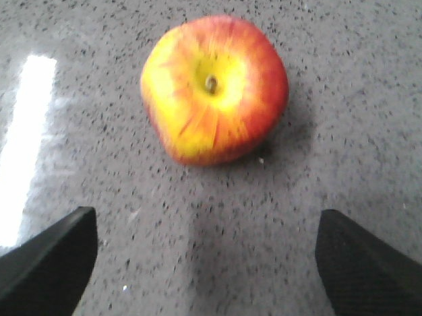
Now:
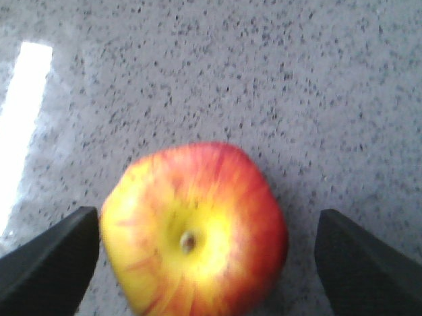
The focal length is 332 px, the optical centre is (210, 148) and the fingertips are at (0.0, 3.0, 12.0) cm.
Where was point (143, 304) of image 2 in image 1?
[180, 123]
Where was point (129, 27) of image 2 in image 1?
out of view
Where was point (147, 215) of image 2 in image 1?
[180, 58]
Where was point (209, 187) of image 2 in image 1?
[225, 41]
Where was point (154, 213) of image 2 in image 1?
[185, 58]
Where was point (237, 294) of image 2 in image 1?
[251, 116]
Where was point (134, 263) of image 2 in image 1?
[172, 92]
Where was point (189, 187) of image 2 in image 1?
[210, 41]
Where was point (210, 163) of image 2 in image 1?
[225, 24]
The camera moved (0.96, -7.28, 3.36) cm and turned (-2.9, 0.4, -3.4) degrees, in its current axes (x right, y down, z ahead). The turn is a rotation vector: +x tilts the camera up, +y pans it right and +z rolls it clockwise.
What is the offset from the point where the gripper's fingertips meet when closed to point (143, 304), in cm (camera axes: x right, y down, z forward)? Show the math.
In image 1: (180, 123)
Lens distortion: small
Without the rotation = (180, 123) rotated by (2.9, -0.4, 3.4) degrees = (180, 104)
Shift in y = 104 - 304 = -200 px
Pixels from centre = 104 - 148 = -44 px
Depth = (focal length * move down - pixels from centre * move ahead) / shift = (332 * (-7.28) - (-44) * 3.36) / (-200) = (-2416.96 - (-147.84)) / (-200) = -2269.12 / (-200) = 11.3 cm
Right of the camera = (x - centre x) * depth / focal length = (143 - 210) * 11.3 / 332 = -2.3 cm
Down from the camera = (y - centre y) * depth / focal length = (304 - 148) * 11.3 / 332 = 5.3 cm
Offset = (right, down, depth) - fingertips = (-2.3, 5.3, 11.3) - (0.0, 3.0, 12.0) = (-2.3, 2.3, -0.7) cm
Would closing now pinch that exact spot? no
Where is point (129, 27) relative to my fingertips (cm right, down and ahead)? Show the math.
In image 1: out of view, so can't triangulate
Estimated depth ≈ 19.5 cm
Right of the camera = (x - centre x) * depth / focal length = (129 - 210) * 19.5 / 332 = -4.8 cm
Down from the camera = (y - centre y) * depth / focal length = (27 - 148) * 19.5 / 332 = -7.1 cm
Offset = (right, down, depth) - fingertips = (-4.8, -7.1, 19.5) - (0.0, 3.0, 12.0) = (-4.8, -10.1, 7.5) cm
Would closing now pinch that exact spot? no
